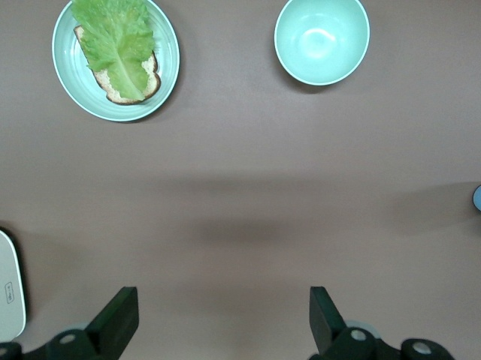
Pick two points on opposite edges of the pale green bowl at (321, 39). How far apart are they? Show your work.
Actual size: about 13.3 cm
Edge pixels: (274, 43), (368, 43)
Size in the image = 368 - 274 = 94 px
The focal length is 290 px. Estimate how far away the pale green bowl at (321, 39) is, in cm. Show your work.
Depth = focal length * actual size / size in the image = 290 * 13.3 / 94 = 41.0 cm
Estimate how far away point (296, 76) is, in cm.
43.1
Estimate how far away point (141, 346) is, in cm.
58.4
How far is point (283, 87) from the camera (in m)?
0.476
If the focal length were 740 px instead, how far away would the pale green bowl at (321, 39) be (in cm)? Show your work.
Depth = focal length * actual size / size in the image = 740 * 13.3 / 94 = 104.7 cm
